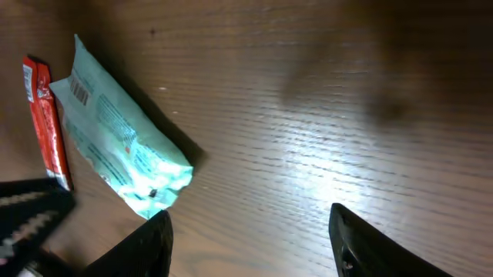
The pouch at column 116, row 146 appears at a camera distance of 7.0 in.
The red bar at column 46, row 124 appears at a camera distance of 9.7 in.
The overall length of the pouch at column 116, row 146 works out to 4.9 in.
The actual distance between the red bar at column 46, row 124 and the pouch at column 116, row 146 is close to 5.0 in.
